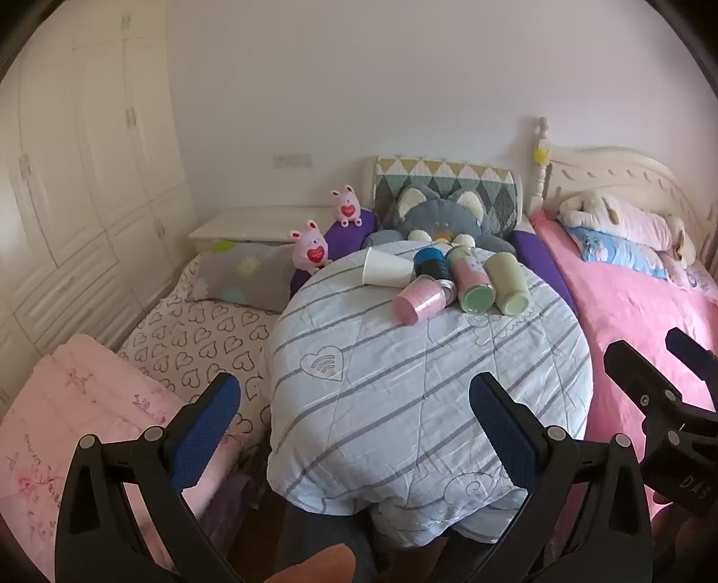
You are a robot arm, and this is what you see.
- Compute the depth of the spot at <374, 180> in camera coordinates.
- 119.7 centimeters or so.
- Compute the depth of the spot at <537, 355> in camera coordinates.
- 36.1 centimeters or so.
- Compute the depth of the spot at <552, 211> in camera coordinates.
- 110.4 centimeters or so.
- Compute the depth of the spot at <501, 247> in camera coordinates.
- 94.9 centimeters or so.
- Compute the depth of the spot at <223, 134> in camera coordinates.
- 141.8 centimeters or so.
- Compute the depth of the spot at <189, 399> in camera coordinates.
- 80.1 centimeters or so.
